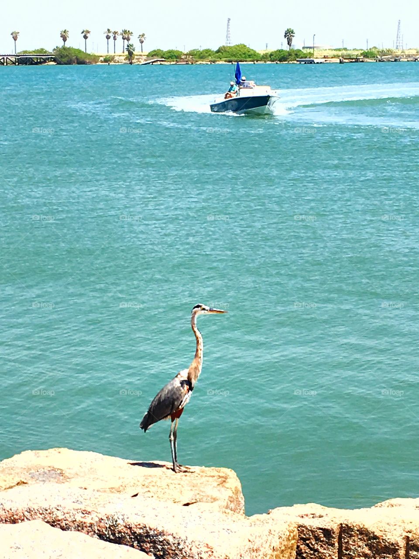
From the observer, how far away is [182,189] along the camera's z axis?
39938 mm

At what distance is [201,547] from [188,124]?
201 ft

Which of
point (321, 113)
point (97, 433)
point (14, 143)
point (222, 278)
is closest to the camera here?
point (97, 433)

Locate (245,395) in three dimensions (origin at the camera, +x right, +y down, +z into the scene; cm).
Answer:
(78, 249, 1781)

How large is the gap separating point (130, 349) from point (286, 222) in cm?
1443

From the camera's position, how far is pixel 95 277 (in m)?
26.2

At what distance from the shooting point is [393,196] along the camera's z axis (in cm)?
3781

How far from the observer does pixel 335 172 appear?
4453cm

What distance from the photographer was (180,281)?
25609 millimetres

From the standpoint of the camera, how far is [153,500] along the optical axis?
311 inches

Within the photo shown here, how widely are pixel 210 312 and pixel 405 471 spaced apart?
18.4 feet

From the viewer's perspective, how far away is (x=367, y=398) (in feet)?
58.3

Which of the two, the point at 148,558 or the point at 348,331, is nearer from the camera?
the point at 148,558

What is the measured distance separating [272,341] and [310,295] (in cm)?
389

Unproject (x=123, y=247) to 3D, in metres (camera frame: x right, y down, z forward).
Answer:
(-3.04, -1.12, 29.33)

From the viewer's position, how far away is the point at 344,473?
15.0 metres

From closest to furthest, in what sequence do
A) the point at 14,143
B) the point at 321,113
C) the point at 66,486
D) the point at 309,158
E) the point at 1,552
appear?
1. the point at 1,552
2. the point at 66,486
3. the point at 309,158
4. the point at 14,143
5. the point at 321,113

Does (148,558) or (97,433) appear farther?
(97,433)

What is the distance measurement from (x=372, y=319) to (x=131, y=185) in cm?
2182

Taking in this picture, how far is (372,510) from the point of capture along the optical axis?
880 cm

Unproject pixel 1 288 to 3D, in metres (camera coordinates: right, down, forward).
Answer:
(-6.24, 0.26, 24.97)

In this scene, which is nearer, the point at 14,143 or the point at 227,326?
the point at 227,326

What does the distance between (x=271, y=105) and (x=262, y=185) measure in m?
29.5
